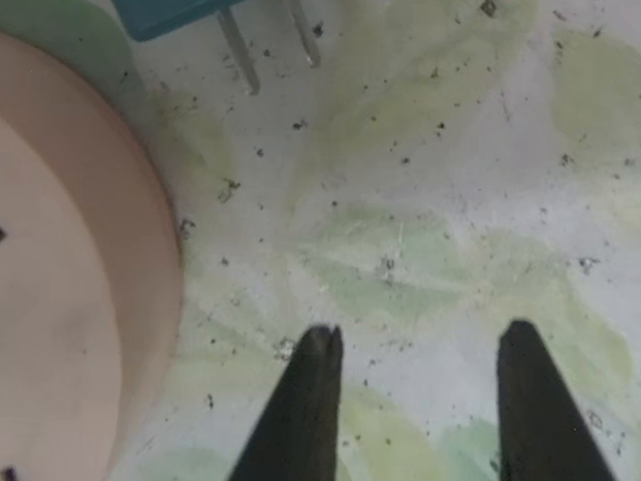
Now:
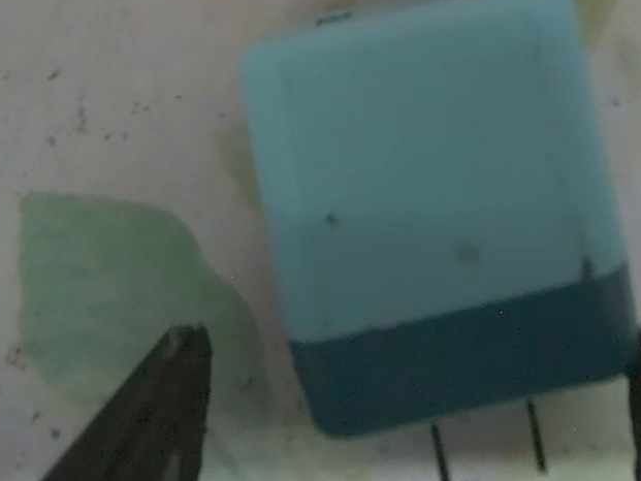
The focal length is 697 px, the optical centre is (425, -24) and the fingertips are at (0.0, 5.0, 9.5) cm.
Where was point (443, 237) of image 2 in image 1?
out of view
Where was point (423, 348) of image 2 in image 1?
out of view
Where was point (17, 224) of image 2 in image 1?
out of view
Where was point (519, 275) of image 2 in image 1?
out of view
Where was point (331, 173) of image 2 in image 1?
out of view
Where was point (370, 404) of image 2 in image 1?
[156, 5]
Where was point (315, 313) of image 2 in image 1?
out of view
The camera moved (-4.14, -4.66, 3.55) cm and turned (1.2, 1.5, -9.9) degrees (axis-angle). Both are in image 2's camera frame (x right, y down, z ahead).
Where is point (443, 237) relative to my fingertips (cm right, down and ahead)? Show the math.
In image 1: out of view, so can't triangulate
Estimated depth ≈ 7.8 cm
Right of the camera = (x - centre x) × depth / focal length = (443 - 425) × 7.8 / 697 = 0.2 cm
Down from the camera = (y - centre y) × depth / focal length = (237 - (-24)) × 7.8 / 697 = 2.9 cm
From the fingertips = (right, down, depth) - fingertips = (0.2, 2.9, 7.8) - (0.0, 5.0, 9.5) = (0.2, -2.1, -1.7) cm
Would the fingertips close on that exact spot? no
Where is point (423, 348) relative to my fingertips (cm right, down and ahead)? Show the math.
In image 1: out of view, so can't triangulate
Estimated depth ≈ 7.9 cm
Right of the camera ≈ 0.0 cm
Down from the camera ≈ 4.0 cm
From the fingertips = (right, down, depth) - fingertips = (0.0, 4.0, 7.9) - (0.0, 5.0, 9.5) = (0.0, -1.0, -1.6) cm
Would the fingertips close on that exact spot? maybe
